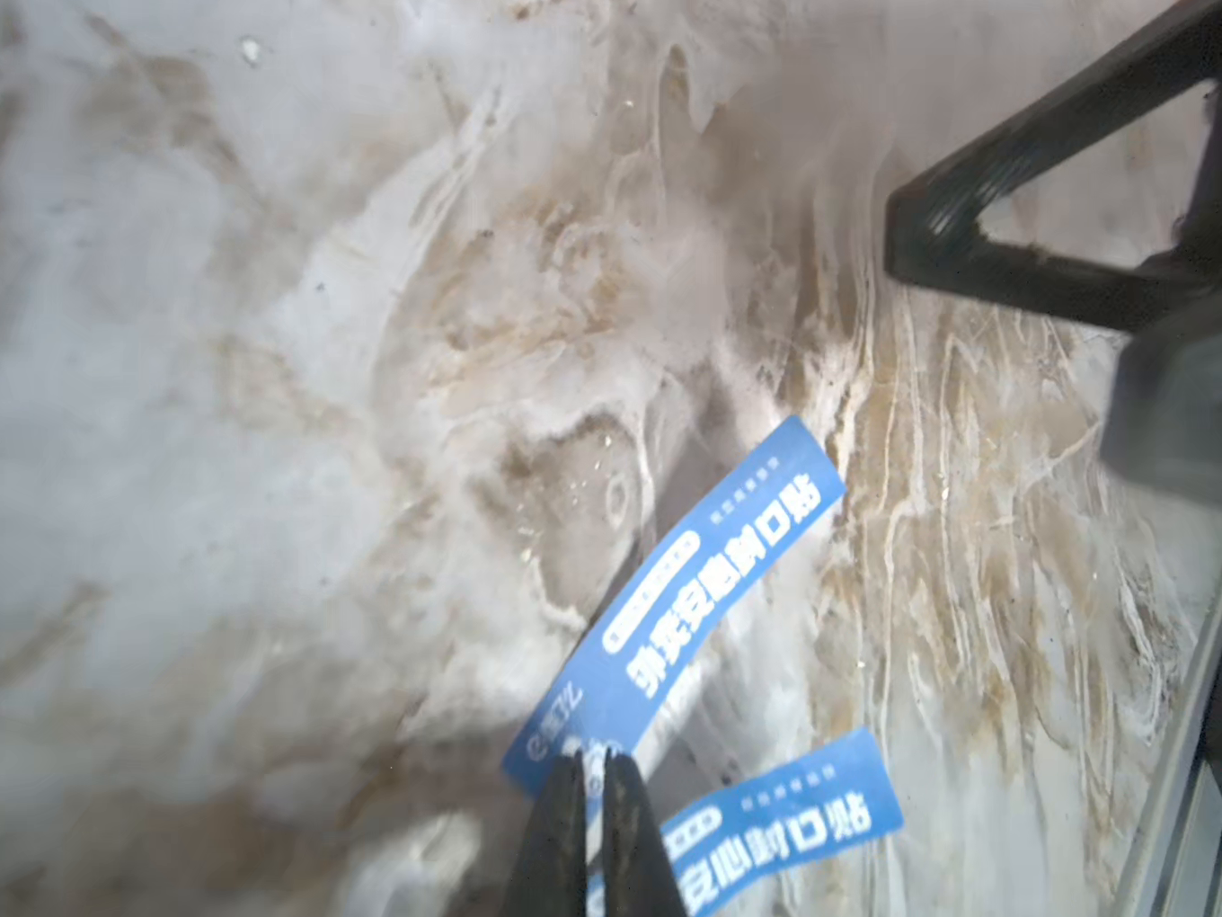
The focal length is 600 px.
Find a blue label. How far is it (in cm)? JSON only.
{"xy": [594, 716], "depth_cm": 10.3}
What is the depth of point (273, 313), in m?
0.09
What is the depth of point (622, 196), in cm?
13.0
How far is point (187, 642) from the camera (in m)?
0.08
